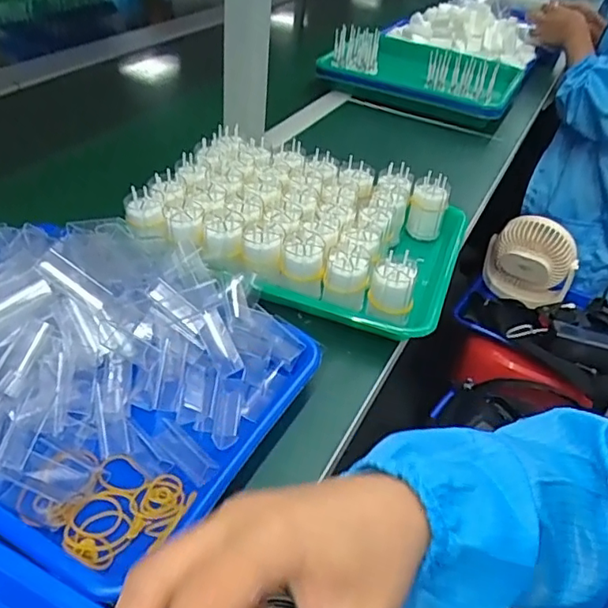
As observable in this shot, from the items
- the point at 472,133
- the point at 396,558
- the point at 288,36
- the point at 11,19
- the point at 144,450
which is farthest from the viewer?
the point at 288,36

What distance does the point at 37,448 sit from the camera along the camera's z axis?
0.389 m

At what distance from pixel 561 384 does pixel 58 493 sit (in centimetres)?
84.7

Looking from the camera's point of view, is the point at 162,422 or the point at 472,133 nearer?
the point at 162,422

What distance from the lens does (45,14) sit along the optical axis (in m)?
1.564

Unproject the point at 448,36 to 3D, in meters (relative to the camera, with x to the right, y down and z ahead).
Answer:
(0.289, -0.533, 1.147)

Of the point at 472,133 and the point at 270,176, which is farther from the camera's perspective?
the point at 472,133

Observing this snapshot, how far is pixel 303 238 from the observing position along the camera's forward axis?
532 mm

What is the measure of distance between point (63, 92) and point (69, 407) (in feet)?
4.816

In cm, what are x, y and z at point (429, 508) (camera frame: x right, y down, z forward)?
(5.5, 8.9, 24.9)

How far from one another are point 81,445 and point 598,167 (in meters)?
1.078

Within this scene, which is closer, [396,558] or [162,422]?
[396,558]

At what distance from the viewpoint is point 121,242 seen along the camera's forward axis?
48.2cm

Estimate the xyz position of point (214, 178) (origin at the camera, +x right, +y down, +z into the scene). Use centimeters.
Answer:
(-9.4, -13.3, 60.5)

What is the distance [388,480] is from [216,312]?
24.0 cm

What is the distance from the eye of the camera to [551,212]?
117.6cm

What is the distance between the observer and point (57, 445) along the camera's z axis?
39.4 cm

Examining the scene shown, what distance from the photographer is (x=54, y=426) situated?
15.71 inches

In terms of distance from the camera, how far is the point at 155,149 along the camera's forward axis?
5.712 feet

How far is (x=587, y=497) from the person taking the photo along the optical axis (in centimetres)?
32.2

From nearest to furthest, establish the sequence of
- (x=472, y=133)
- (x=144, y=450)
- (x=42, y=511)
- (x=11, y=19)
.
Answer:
(x=42, y=511) < (x=144, y=450) < (x=472, y=133) < (x=11, y=19)

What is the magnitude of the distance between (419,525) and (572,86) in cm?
102.6

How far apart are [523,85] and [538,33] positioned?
24.0 cm
